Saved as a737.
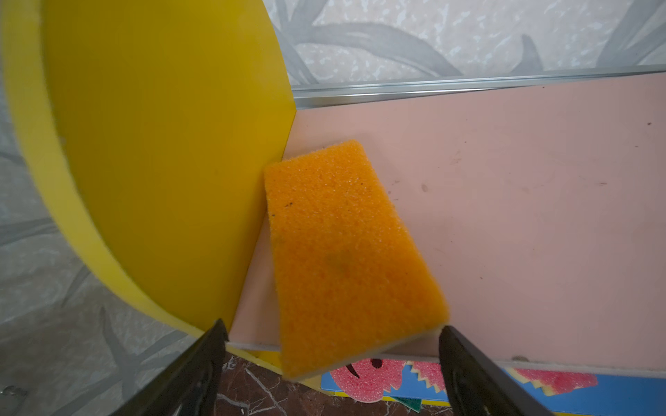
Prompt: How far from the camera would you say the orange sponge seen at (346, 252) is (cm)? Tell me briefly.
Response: Roughly 11.2 cm from the viewpoint.

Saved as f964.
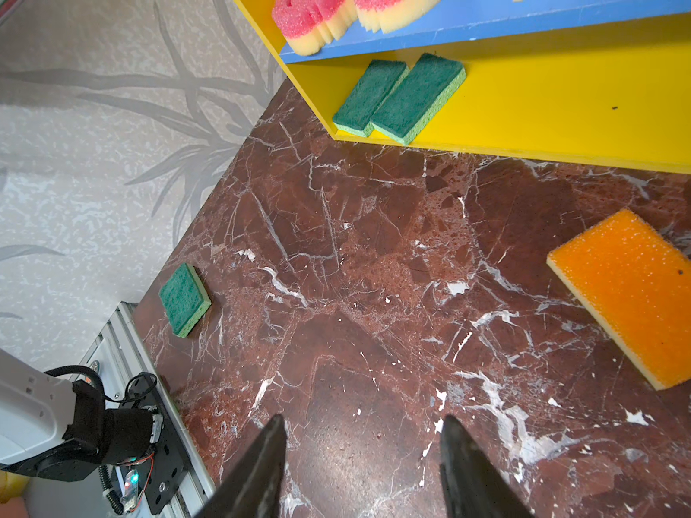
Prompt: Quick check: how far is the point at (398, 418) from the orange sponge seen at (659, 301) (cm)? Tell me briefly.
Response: approx 22.8 cm

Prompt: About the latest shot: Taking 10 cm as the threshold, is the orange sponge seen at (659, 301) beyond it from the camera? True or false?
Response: true

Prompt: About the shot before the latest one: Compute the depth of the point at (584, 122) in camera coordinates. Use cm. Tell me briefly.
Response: Estimated at 16.9 cm.

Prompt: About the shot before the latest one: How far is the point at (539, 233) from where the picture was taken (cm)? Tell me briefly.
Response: I'd estimate 12.4 cm.

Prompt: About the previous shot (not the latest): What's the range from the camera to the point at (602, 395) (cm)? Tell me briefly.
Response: It's roughly 27.2 cm from the lens.

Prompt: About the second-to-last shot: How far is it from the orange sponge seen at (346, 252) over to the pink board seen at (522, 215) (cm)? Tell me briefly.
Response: Just about 10.4 cm.

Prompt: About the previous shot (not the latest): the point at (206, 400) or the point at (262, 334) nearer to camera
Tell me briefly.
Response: The point at (206, 400) is closest.

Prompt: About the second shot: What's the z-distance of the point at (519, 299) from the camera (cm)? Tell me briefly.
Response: Looks like 26.6 cm.

